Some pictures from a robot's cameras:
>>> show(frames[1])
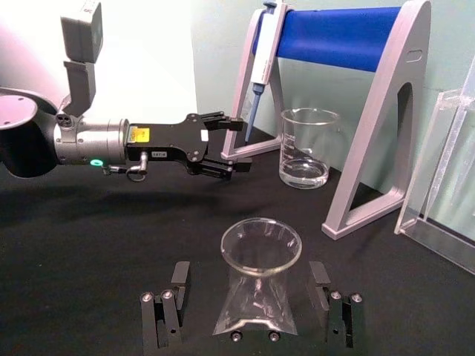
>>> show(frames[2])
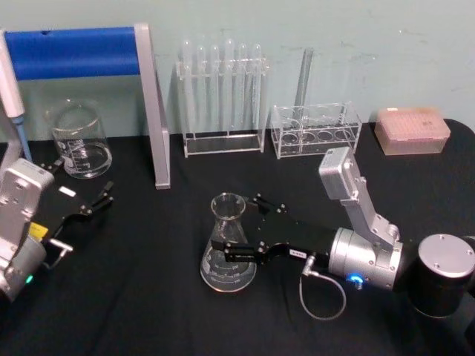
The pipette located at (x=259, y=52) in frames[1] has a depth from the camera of 46.4 centimeters.
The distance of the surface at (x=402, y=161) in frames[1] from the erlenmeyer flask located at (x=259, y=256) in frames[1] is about 32.3 centimeters.
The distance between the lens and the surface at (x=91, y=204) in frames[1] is 46.1 centimeters.
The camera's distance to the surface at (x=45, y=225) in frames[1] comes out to 41.5 centimeters.
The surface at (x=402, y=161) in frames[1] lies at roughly 41.4 centimeters from the camera.
